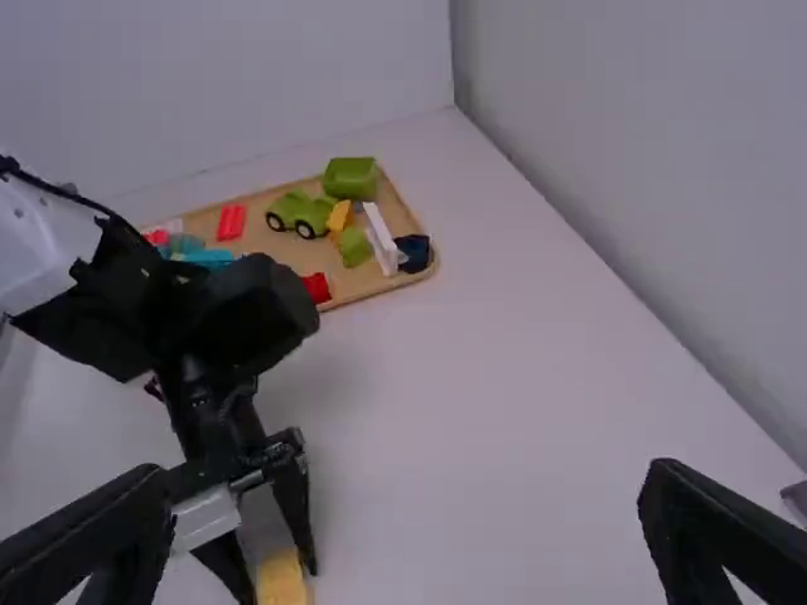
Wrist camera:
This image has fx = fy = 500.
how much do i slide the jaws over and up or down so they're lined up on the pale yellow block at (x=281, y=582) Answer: 9.0 cm left and 25.7 cm down.
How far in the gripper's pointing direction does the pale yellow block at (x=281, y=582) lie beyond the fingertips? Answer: Approx. 16.0 cm.
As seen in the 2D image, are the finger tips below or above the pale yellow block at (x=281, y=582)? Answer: Above.
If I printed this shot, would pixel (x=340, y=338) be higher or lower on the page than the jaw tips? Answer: Higher.
